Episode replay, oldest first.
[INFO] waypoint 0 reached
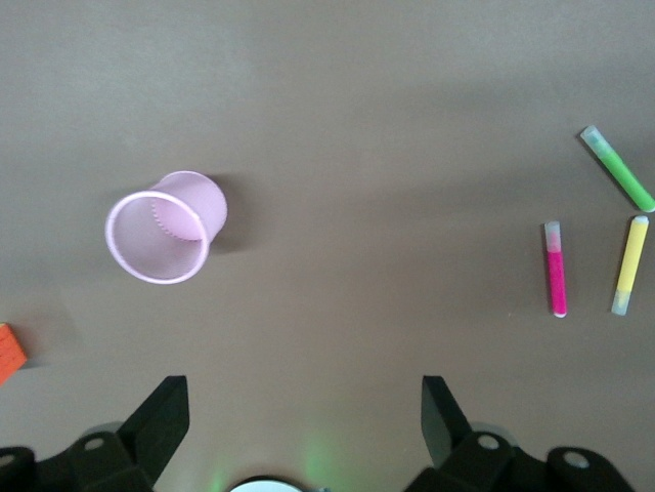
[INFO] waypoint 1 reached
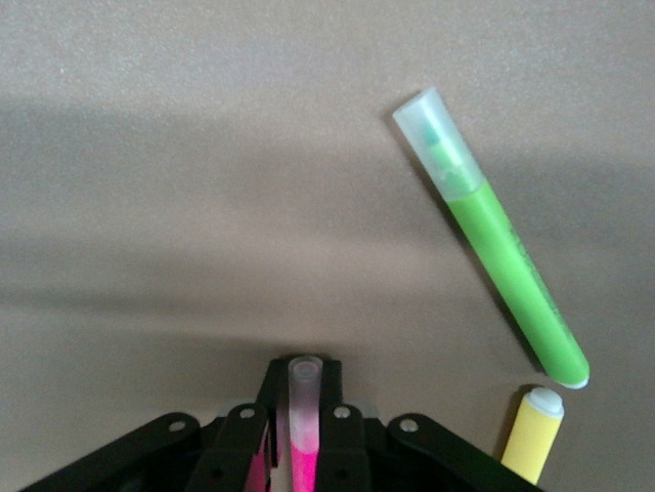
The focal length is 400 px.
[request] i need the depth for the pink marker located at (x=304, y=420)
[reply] About 6.2 inches
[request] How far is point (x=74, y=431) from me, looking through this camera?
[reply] About 6.6 inches
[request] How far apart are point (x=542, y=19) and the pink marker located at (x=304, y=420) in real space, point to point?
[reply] About 6.5 inches
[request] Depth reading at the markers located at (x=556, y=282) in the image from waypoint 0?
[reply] About 19.2 inches
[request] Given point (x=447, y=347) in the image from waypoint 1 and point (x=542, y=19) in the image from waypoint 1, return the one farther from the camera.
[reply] Point (x=447, y=347) in the image from waypoint 1
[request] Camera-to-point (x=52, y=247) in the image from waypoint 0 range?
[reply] About 18.1 inches
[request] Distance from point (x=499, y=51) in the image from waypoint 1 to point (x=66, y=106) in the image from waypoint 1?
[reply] About 5.6 inches
